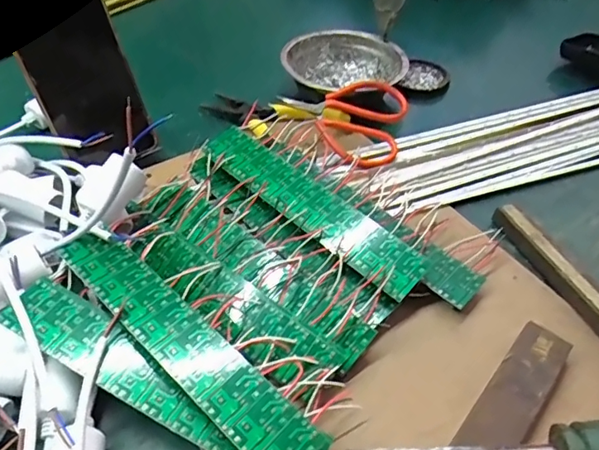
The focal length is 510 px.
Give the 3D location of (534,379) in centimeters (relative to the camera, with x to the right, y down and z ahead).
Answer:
(14.3, 9.3, 31.1)

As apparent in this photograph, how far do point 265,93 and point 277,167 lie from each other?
168 mm

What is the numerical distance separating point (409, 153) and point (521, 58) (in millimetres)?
360

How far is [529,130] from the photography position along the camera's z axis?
1.552 feet

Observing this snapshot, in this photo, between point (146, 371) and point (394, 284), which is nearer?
point (146, 371)

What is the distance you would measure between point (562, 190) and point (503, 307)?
0.14 meters

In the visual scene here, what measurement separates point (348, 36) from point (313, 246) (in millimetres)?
292

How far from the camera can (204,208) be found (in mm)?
400

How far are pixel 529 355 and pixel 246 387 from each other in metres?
0.18

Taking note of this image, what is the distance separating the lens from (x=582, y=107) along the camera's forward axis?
0.48 meters

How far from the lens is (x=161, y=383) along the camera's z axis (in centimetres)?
29.9

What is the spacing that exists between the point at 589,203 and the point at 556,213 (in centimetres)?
3.6

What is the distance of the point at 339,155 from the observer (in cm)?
45.4

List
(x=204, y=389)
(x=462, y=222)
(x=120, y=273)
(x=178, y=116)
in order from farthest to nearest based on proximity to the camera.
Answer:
(x=178, y=116), (x=462, y=222), (x=120, y=273), (x=204, y=389)

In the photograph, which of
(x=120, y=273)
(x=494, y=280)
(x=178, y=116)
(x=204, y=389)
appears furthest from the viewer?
(x=178, y=116)

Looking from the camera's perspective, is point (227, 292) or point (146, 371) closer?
point (146, 371)

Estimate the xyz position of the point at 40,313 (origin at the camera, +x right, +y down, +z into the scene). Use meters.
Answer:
(-0.156, 0.053, 0.310)

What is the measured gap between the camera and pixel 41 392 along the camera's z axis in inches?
11.45

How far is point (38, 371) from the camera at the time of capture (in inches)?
11.53

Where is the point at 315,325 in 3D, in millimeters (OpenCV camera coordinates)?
(11, 67, 342)

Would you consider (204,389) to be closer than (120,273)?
Yes

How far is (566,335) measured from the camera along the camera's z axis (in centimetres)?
35.1

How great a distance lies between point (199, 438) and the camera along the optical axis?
28.3 centimetres
